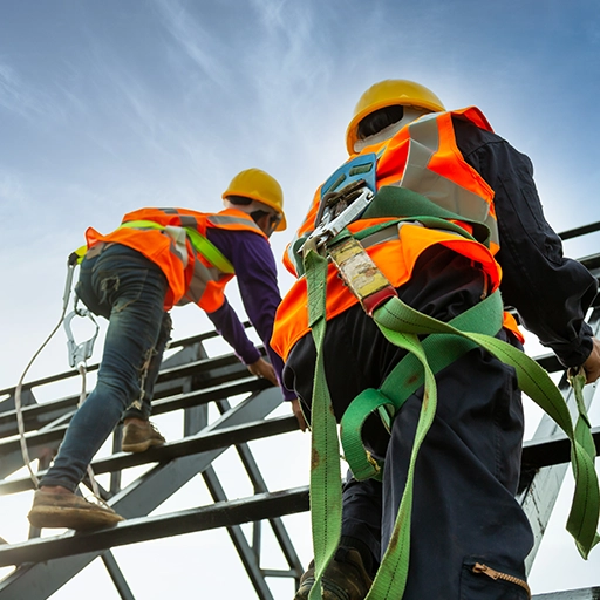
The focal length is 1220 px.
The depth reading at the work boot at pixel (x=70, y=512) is 3.2 m.
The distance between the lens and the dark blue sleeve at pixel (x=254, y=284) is 4.1 m.
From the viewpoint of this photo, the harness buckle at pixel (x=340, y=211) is 2.5 m away.
